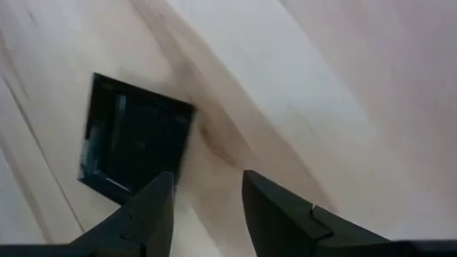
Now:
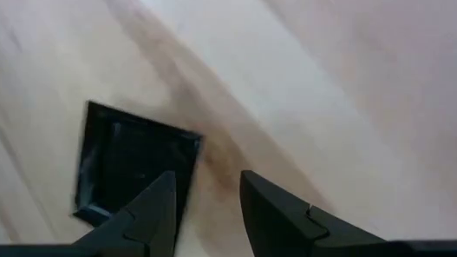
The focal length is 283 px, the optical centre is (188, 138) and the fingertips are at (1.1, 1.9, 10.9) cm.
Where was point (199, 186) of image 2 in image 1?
[193, 154]
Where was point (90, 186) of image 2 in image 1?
[96, 154]
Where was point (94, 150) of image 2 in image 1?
[100, 121]
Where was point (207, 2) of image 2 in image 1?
out of view
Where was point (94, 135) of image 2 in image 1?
[100, 105]
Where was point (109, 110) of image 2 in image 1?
[115, 82]
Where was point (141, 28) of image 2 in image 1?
[148, 7]
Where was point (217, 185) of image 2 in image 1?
[211, 156]
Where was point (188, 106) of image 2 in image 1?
[188, 82]
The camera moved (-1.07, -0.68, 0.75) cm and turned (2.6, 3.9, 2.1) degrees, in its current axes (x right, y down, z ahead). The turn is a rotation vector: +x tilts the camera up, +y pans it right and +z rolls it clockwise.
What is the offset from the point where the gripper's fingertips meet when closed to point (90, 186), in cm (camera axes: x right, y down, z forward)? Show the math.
Same point in image 1: (96, 154)
Lens distortion: small
Corrected for the turn = (96, 154) rotated by (-2.6, -3.9, -2.1) degrees = (75, 171)
Shift in x = 75 - 90 = -15 px
Pixels from centre = 75 - 188 = -113 px
Depth = (focal length · move right - pixels from centre · move ahead) / shift = (283 · (-1.07) - (-113) · 0.75) / (-15) = (-302.81 - (-84.75)) / (-15) = -218.06 / (-15) = 14.5 cm
Right of the camera = (x - centre x) · depth / focal length = (90 - 188) · 14.5 / 283 = -5.0 cm
Down from the camera = (y - centre y) · depth / focal length = (186 - 138) · 14.5 / 283 = 2.5 cm
Offset = (right, down, depth) - fingertips = (-5.0, 2.5, 14.5) - (1.1, 1.9, 10.9) = (-6.1, 0.6, 3.6) cm
Between the fingers? no
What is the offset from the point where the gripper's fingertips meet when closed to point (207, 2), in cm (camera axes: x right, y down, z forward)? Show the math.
Same point in image 1: out of view, so can't triangulate
Depth by eye ≈ 12.4 cm
Right of the camera = (x - centre x) · depth / focal length = (207 - 188) · 12.4 / 283 = 0.8 cm
Down from the camera = (y - centre y) · depth / focal length = (2 - 138) · 12.4 / 283 = -6.0 cm
Offset = (right, down, depth) - fingertips = (0.8, -6.0, 12.4) - (1.1, 1.9, 10.9) = (-0.3, -7.9, 1.5) cm
Between the fingers? no
